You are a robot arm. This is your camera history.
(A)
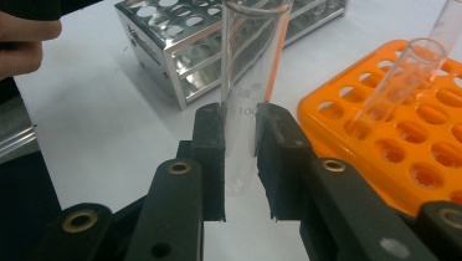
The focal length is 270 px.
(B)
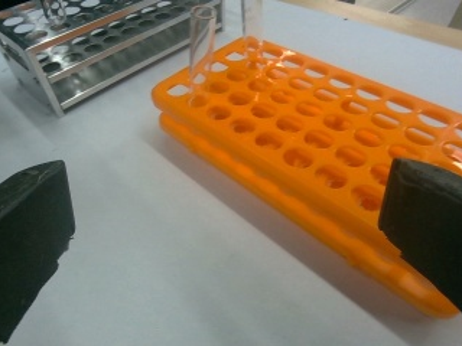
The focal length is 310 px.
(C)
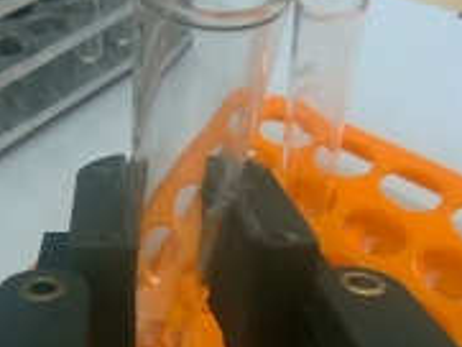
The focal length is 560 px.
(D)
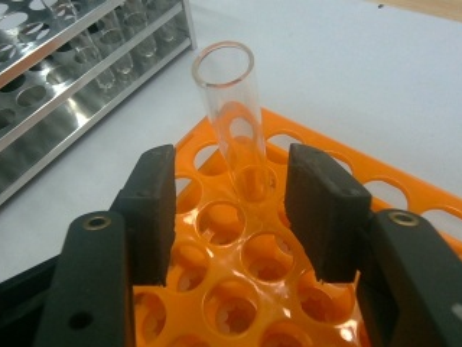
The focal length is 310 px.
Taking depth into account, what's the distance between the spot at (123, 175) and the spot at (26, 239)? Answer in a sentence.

That's roughly 6.9 cm.

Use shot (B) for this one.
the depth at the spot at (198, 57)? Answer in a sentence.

The depth is 19.8 cm.

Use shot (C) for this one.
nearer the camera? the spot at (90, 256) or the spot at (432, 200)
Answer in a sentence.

The spot at (90, 256) is nearer.

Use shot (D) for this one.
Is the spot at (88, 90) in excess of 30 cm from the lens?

Nope.

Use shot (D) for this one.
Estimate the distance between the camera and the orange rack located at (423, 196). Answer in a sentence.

The camera is 12.4 cm from the orange rack located at (423, 196).

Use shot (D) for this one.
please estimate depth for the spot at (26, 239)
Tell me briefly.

Depth: 18.0 cm.

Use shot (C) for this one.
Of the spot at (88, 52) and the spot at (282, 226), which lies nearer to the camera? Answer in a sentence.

The spot at (282, 226) sits closer.

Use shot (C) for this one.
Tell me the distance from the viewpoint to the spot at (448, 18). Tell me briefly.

Roughly 36.0 cm.

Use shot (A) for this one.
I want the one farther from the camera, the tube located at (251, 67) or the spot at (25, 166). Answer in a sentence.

The spot at (25, 166) is further away.

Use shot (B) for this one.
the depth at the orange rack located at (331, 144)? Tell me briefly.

20.6 cm.

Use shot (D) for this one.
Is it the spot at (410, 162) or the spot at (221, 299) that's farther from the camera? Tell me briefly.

Farther: the spot at (410, 162)

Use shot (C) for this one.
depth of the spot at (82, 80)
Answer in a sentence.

I'd say 27.5 cm.

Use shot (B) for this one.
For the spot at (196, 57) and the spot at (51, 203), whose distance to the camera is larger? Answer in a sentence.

The spot at (196, 57), it's more distant.

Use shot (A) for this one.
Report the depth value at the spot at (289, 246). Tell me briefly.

Looks like 18.4 cm.

